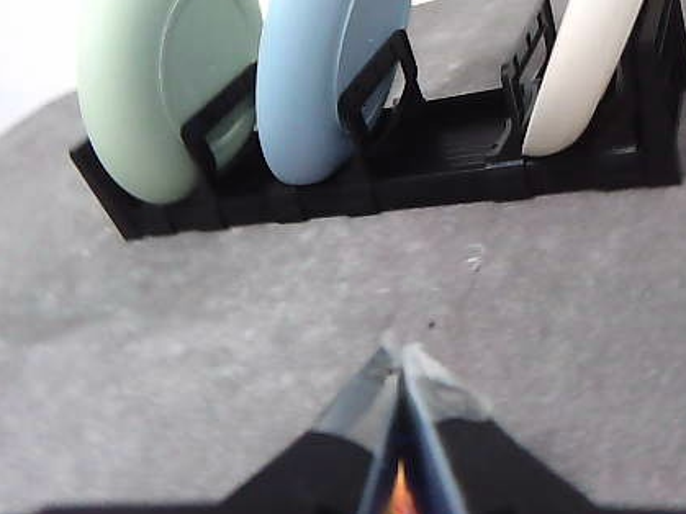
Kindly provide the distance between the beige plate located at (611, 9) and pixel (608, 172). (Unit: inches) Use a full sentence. Measured in 3D, the distance from the beige plate located at (611, 9) to pixel (608, 172) is 4.0 in.
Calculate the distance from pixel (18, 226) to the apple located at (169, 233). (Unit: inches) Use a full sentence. I don't see an apple.
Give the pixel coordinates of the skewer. I don't see a skewer.
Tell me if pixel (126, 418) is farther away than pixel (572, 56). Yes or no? yes
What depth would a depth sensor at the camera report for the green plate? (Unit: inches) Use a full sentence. Relative to the camera, the green plate sits at a depth of 17.7 in.
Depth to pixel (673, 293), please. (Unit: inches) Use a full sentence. Looking through the camera, pixel (673, 293) is about 12.0 in away.
